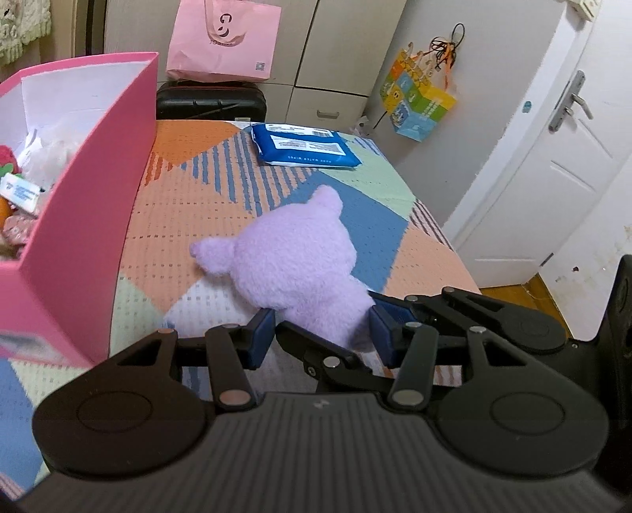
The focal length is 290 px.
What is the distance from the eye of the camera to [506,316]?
138mm

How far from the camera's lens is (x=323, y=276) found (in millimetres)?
148

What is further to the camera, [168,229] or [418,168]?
[418,168]

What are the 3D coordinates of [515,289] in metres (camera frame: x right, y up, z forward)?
(1.052, -0.250, 1.312)

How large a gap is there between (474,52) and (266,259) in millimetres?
896

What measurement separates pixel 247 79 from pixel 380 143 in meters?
0.60

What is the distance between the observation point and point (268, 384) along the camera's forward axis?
167mm

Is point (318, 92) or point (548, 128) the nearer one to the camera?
point (548, 128)

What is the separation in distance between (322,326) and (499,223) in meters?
1.00

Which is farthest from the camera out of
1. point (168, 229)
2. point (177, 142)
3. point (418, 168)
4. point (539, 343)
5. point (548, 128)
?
point (418, 168)

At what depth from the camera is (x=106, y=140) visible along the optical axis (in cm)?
14.1

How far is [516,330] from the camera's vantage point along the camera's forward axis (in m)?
0.13

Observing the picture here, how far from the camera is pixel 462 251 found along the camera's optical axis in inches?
38.89

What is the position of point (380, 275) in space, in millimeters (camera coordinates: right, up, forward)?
(55, -29, 259)

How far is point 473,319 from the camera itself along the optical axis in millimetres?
150

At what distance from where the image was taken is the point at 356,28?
88.0 cm

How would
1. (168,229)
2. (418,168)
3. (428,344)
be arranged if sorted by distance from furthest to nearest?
(418,168) > (168,229) > (428,344)

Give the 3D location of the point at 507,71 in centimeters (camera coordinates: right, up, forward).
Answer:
(49.5, 45.2, 55.8)

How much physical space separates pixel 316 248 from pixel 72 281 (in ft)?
0.42

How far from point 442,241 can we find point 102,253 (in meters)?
0.33

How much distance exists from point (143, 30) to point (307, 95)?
67.6 cm

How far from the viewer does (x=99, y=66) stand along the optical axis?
0.21m
